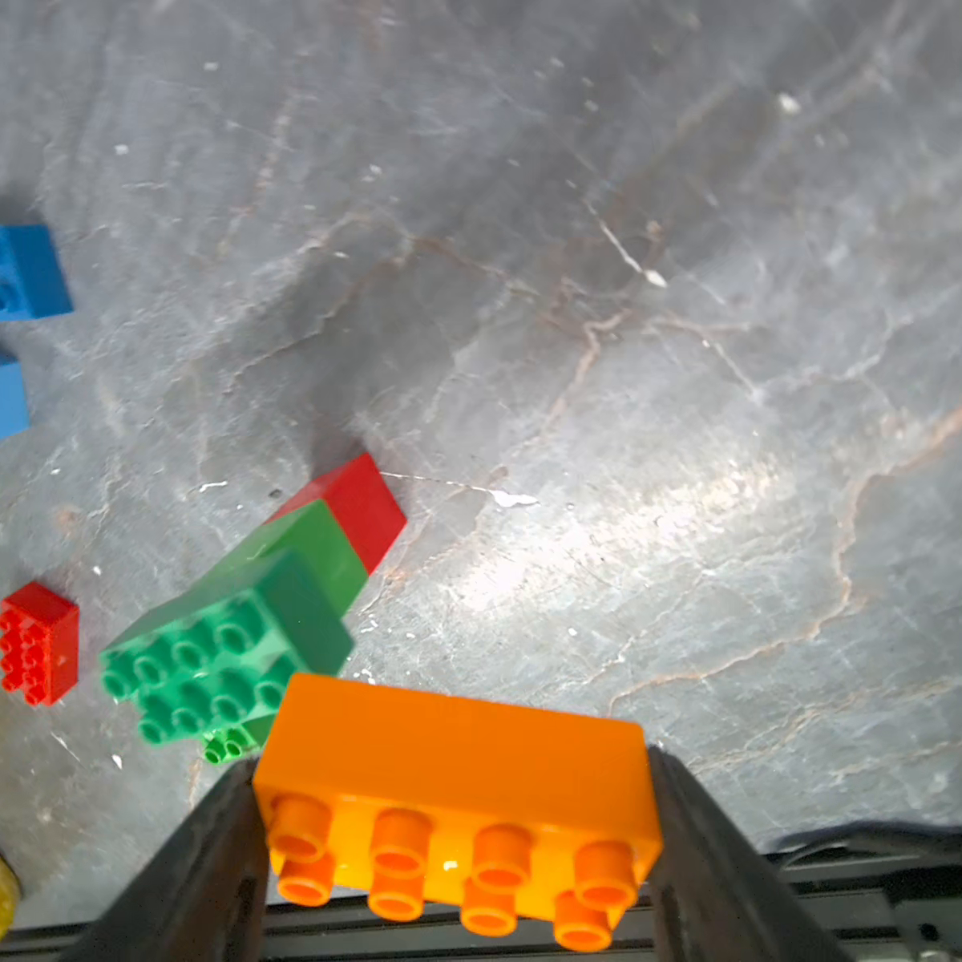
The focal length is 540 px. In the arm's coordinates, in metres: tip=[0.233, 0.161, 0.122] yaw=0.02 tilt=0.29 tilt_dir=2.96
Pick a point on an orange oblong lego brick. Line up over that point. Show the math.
Orange oblong lego brick: at (454, 791)
Where the gripper would land: (459, 787)
Offset right in the picture ≈ 0.001 m
Offset up in the picture ≈ 0.009 m
Picture right, in the arm's axes = (cos(yaw), sin(yaw)) = (cos(0.02), sin(0.02)) = (1.000, 0.020)
Picture up, in the arm's axes = (-sin(yaw), cos(yaw)) = (-0.020, 1.000)
Move = offset right × picture right + offset up × picture up = 0.001 × (1.000, 0.020) + 0.009 × (-0.020, 1.000) = (0.001, 0.009) m
New position = tip + move = (0.233, 0.161) + (0.001, 0.009) = (0.234, 0.170) m
Distance to move = √(0.001² + 0.009²) = 0.009 m
Lined up before moving (within 0.02 m)? 0.009 < 0.02, so yes
